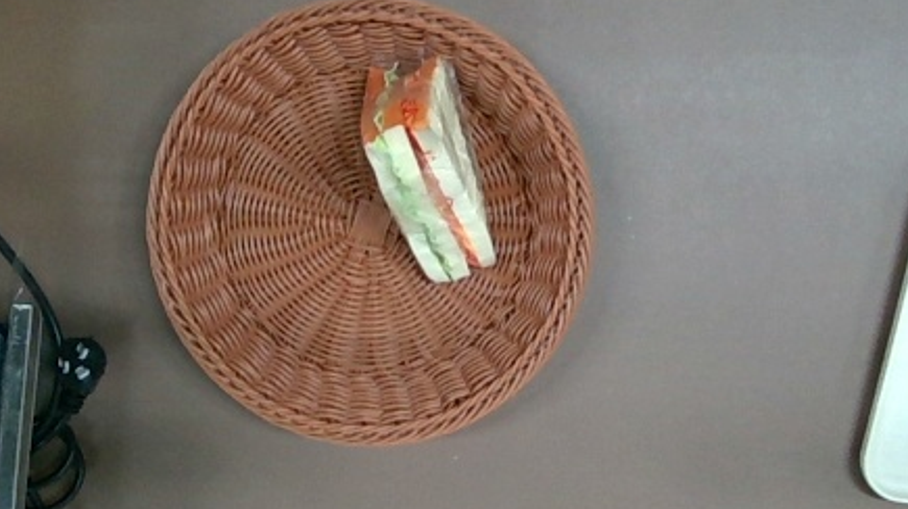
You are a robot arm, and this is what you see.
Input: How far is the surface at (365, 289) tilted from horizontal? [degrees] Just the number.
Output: 2
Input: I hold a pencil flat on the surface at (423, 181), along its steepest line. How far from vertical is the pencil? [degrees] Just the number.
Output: 47
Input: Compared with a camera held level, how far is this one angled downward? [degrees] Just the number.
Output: 85
